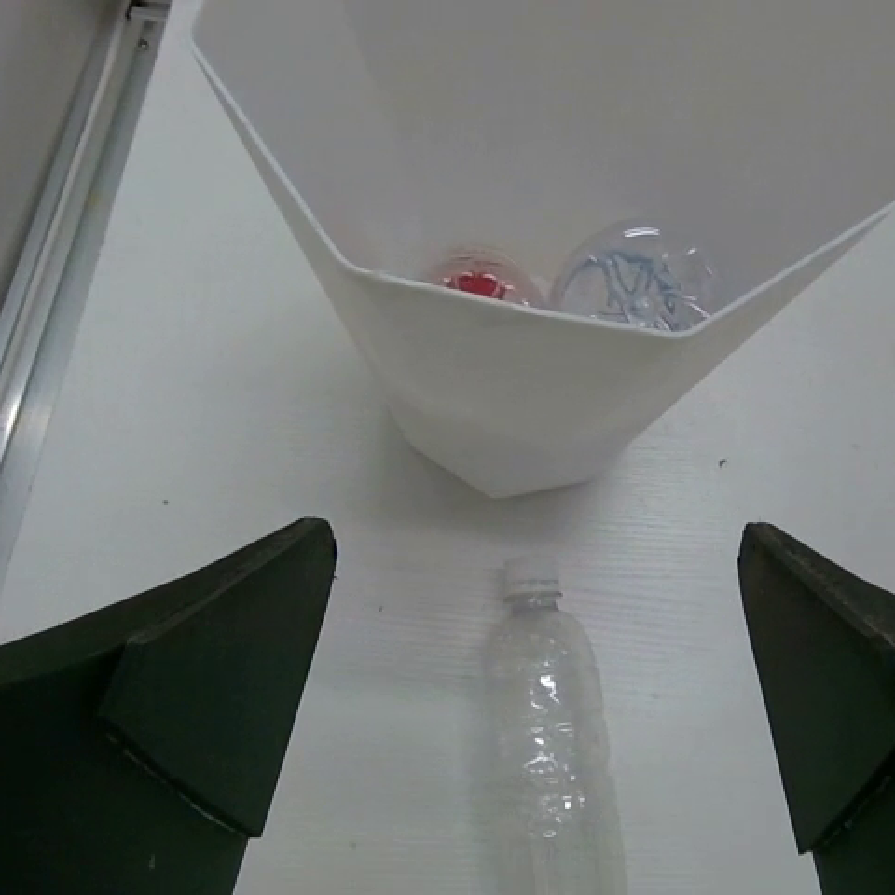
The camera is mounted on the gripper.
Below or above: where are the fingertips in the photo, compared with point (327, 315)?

below

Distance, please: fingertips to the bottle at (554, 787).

about 0.313 meters

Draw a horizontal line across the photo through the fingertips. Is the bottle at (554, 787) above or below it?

below

